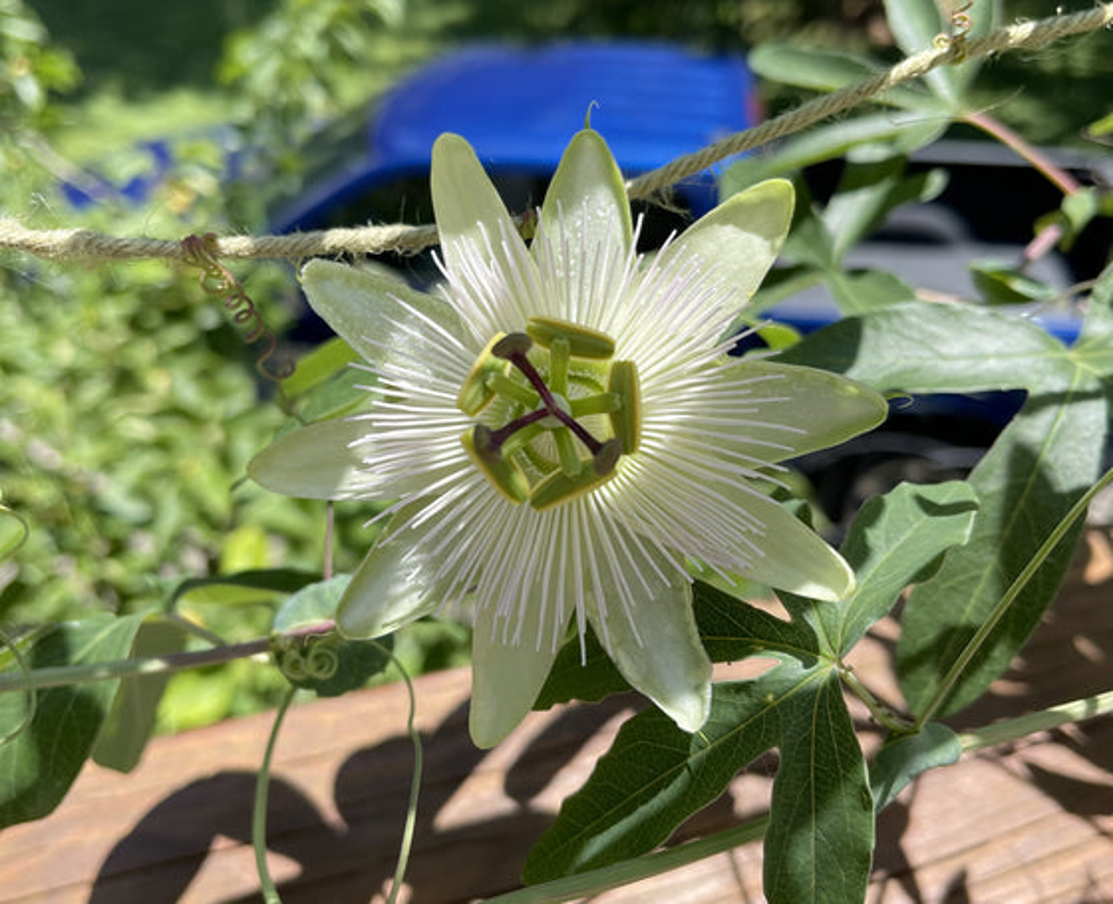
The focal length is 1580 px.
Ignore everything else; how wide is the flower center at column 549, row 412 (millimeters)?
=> approx. 22 mm
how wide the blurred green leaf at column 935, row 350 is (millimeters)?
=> approx. 13 mm
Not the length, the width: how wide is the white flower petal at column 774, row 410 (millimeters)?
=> approx. 12 mm
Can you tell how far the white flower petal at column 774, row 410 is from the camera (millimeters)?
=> approx. 192 mm
